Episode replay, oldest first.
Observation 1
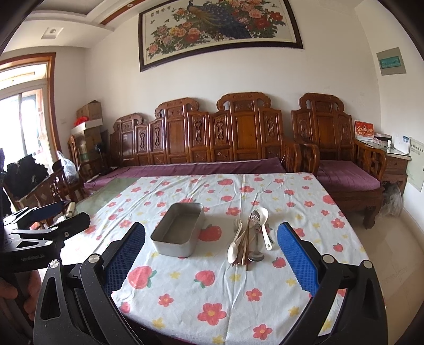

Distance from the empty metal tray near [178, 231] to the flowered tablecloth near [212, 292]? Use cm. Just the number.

25.3

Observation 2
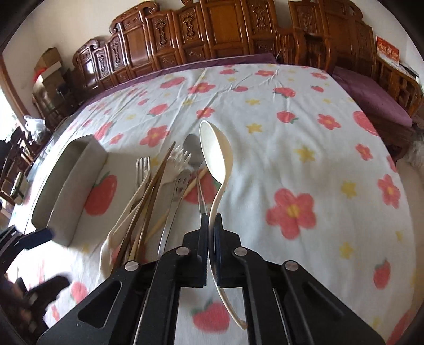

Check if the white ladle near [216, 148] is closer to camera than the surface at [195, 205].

Yes.

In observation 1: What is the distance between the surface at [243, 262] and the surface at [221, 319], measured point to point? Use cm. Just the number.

16.0

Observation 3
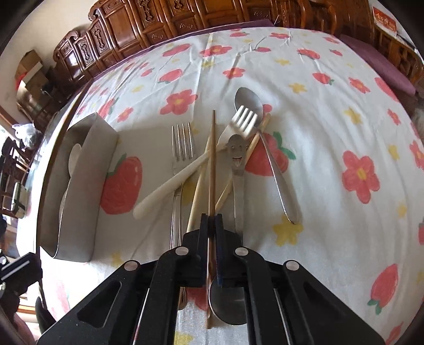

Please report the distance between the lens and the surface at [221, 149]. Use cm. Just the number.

15.5

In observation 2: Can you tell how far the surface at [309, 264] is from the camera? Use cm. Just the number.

11.6

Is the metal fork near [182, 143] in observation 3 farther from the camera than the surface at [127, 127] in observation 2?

No.

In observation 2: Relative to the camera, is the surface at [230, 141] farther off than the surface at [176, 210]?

Yes.

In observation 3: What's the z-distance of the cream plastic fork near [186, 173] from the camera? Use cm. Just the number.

14.9

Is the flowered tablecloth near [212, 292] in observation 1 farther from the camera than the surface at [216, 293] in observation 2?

Yes.

